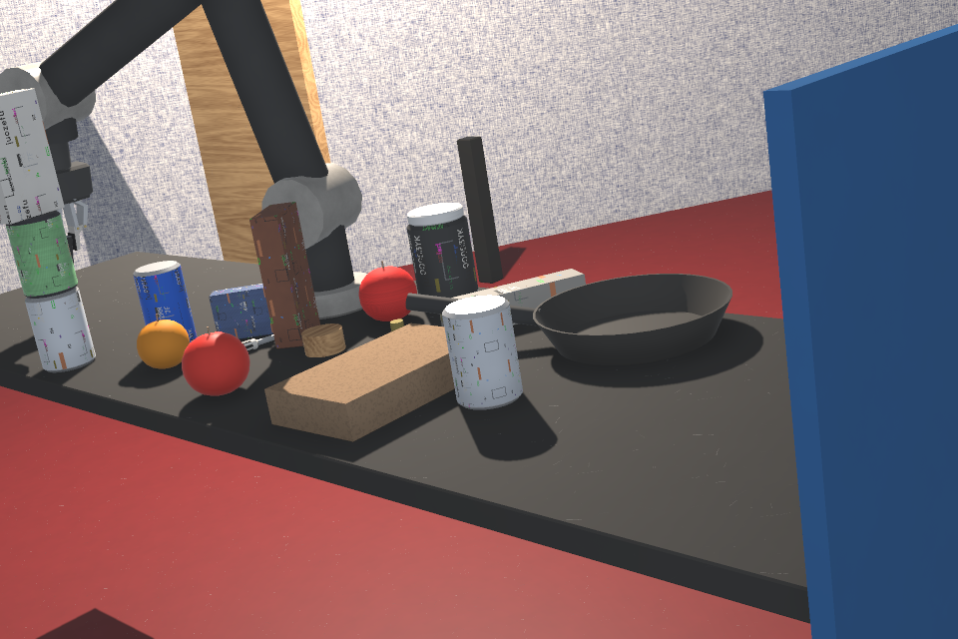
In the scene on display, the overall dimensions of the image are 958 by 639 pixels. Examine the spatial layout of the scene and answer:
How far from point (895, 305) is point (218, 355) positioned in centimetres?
86.5

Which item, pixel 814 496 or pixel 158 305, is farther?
pixel 158 305

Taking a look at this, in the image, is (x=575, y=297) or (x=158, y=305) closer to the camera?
(x=575, y=297)

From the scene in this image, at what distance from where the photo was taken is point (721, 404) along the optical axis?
1259mm

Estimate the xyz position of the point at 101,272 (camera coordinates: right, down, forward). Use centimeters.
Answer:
(-72.5, -9.1, 238.7)

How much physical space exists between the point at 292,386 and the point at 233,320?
1.349ft

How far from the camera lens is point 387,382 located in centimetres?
135.1

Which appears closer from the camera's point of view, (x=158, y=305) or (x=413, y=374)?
(x=413, y=374)

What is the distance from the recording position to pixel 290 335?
1.69m

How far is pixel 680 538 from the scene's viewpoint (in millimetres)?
1001

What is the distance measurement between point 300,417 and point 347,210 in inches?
20.72

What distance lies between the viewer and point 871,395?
885mm

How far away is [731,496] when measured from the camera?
1058 mm

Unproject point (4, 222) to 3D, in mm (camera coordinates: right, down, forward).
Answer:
(-645, -132, 1688)

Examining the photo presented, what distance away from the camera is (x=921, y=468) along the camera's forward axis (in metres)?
0.95

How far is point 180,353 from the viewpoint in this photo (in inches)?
65.79

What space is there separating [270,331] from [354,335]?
146 mm

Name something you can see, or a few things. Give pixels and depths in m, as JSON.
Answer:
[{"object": "pan", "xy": [621, 316], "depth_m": 1.586}, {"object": "can", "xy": [164, 295], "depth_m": 1.729}]
